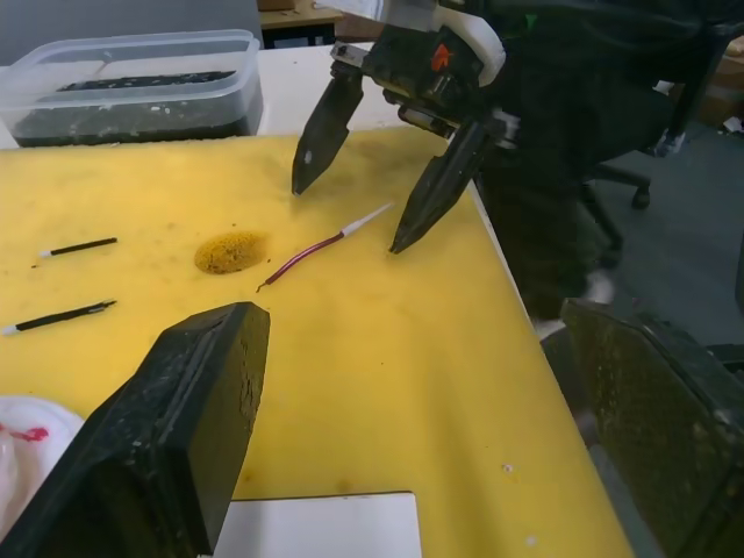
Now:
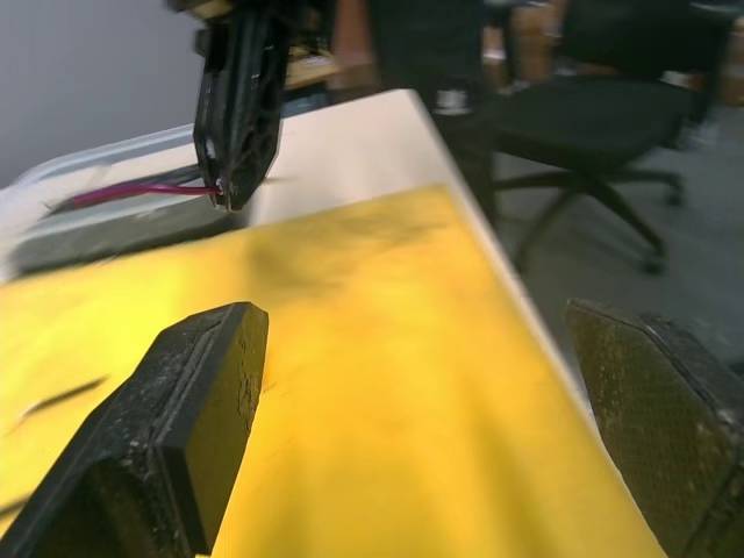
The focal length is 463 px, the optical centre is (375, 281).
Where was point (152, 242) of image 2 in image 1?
[161, 135]
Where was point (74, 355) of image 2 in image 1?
[86, 217]
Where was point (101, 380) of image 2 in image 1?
[112, 240]
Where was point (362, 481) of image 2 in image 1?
[333, 334]
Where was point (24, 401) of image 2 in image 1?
[40, 248]
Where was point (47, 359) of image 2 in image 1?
[59, 218]
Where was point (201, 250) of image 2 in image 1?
[207, 149]
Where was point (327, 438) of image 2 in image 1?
[308, 303]
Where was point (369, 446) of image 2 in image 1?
[341, 312]
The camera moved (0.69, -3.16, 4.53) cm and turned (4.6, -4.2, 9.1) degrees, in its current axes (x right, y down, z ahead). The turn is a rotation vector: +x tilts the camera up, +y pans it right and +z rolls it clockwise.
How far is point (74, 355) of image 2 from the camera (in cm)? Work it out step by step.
Same point in image 1: (86, 217)
Lens distortion: small
Without the rotation = (86, 217) rotated by (-4.6, 4.2, -9.1) degrees = (129, 298)
Shift in y = 298 - 355 = -57 px
Pixels from centre = 298 - 281 = 17 px
Depth = (focal length × move down - pixels from centre × move ahead) / shift = (463 × (-3.16) - 17 × 4.53) / (-57) = (-1463.08 - 77.01) / (-57) = -1540.09 / (-57) = 27.0 cm
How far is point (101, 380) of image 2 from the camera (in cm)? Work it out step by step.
Same point in image 1: (112, 240)
Lens distortion: small
Without the rotation = (112, 240) rotated by (-4.6, 4.2, -9.1) degrees = (155, 316)
Shift in y = 316 - 380 = -64 px
Pixels from centre = 316 - 281 = 35 px
Depth = (focal length × move down - pixels from centre × move ahead) / shift = (463 × (-3.16) - 35 × 4.53) / (-64) = (-1463.08 - 158.55) / (-64) = -1621.63 / (-64) = 25.3 cm
